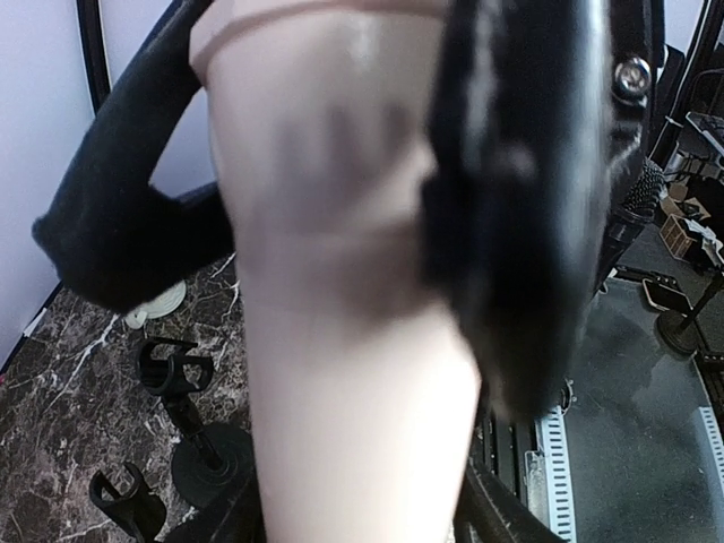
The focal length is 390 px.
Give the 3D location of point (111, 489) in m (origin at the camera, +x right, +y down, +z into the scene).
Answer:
(-0.162, 0.145, 0.198)

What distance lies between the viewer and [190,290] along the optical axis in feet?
1.916

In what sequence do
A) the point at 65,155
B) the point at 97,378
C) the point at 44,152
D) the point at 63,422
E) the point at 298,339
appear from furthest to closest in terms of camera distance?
the point at 65,155
the point at 44,152
the point at 97,378
the point at 63,422
the point at 298,339

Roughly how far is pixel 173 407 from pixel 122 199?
26.0 cm

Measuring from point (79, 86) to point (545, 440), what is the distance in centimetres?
94.7

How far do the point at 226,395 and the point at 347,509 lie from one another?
18.09 inches

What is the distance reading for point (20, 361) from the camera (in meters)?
0.437

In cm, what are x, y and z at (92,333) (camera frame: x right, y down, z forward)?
(-39.9, 9.2, 49.8)

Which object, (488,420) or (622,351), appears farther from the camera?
(622,351)

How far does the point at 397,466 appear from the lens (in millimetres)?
50

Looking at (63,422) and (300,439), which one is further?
(63,422)

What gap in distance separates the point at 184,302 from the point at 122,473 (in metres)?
0.277

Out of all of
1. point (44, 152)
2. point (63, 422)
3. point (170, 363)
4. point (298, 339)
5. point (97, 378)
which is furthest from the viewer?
point (44, 152)

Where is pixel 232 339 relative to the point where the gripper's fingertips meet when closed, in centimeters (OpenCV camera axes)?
(-17.2, 4.0, 43.5)

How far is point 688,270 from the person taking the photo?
79.1 cm

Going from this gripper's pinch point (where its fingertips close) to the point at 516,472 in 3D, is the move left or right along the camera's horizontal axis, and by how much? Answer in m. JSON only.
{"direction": "right", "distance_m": 0.205}

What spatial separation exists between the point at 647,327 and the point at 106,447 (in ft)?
3.029

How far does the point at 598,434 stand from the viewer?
1.477 ft

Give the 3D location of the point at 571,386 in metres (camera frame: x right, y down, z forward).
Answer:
(0.334, 0.172, 0.509)

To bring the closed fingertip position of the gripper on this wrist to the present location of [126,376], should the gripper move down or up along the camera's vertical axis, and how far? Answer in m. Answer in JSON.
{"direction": "down", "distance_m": 0.088}

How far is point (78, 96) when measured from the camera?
53.2cm

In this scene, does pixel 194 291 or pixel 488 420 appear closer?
pixel 488 420

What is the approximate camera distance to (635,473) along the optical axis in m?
0.403

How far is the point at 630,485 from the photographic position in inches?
15.36

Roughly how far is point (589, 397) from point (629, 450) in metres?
0.108

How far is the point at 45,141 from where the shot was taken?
1.581 ft

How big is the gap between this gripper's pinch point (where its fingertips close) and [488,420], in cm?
44.0
